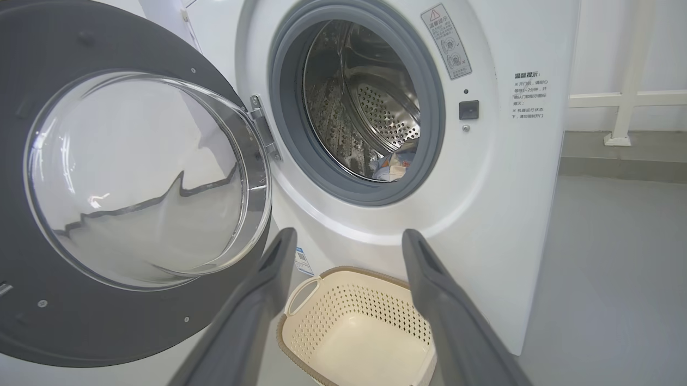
What distance separates the spot at (532,108) from the camera? No need to be exact. -> 282 mm
Estimate depth: the spot at (288,160). No need to be exact. -> 592 mm
Depth estimate for the spot at (378,371), please. No need to be exact. -> 520 mm
Which one is more distant from the lens: the spot at (526,126) or the spot at (340,273)? -> the spot at (340,273)
How far apart are the spot at (616,41) and the spot at (607,85) in real space, point to point? No need to be exact. -> 137 mm
Depth to the spot at (607,85), please. No need to be exact. -> 914 mm
Distance of the spot at (288,160) relative to the spot at (340,273)? No need to be exact. -> 284 mm
i need the depth for the spot at (616,41)
No need to be exact. -> 854 mm
